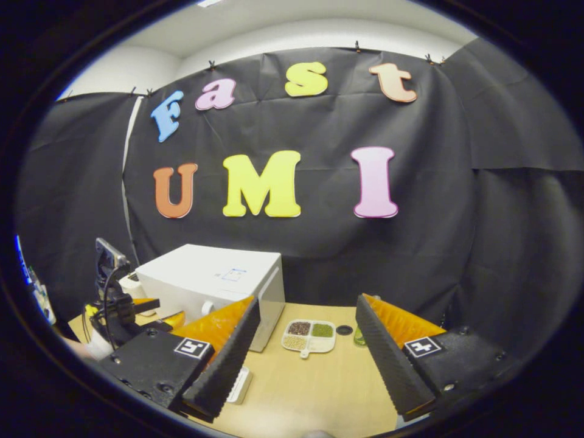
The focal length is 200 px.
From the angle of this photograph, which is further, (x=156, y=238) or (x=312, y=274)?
(x=156, y=238)

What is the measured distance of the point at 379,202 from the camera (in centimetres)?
67.2

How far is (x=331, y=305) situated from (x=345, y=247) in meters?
0.324

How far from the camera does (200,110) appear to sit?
775 millimetres

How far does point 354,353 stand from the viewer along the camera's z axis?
1.321ft

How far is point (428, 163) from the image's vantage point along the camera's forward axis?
593 millimetres

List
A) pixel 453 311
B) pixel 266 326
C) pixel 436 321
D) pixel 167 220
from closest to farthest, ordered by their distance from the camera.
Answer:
pixel 266 326 < pixel 453 311 < pixel 436 321 < pixel 167 220

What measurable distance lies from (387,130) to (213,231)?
2.969ft

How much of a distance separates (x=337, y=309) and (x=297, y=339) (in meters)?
0.227

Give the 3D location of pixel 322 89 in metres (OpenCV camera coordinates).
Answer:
(0.120, -0.641, 0.658)

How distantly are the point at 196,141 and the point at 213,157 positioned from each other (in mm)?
156

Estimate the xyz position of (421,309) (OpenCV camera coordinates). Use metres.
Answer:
(0.595, 0.474, 0.662)

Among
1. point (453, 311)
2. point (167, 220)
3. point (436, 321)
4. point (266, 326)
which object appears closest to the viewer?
point (266, 326)

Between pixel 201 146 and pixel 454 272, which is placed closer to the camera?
pixel 454 272

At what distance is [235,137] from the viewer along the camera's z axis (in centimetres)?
78.9

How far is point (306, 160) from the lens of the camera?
74.1 centimetres

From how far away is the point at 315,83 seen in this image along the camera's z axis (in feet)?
2.153

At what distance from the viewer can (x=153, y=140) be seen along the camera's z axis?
862mm

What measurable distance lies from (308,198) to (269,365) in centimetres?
67.1

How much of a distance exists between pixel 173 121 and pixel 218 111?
1.050ft

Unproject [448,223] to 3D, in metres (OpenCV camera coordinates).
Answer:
(0.623, 0.015, 0.592)

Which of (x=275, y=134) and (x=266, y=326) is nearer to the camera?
(x=266, y=326)

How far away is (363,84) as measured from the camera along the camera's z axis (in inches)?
23.92
